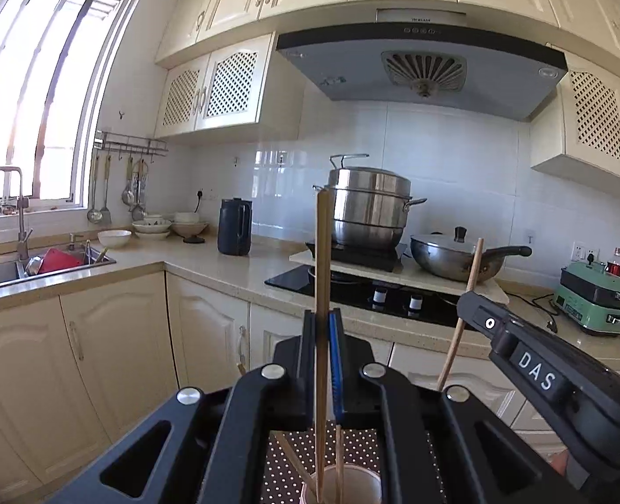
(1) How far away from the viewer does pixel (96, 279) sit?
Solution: Somewhere near 644 millimeters.
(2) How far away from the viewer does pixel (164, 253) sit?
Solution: Somewhere near 997 millimeters.
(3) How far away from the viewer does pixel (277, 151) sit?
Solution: Somewhere near 1310 millimeters.
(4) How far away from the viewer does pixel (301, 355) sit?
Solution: Somewhere near 89 millimeters.
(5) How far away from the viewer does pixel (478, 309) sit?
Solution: Somewhere near 137 millimeters.
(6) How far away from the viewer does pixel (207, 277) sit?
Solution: Somewhere near 805 millimeters.
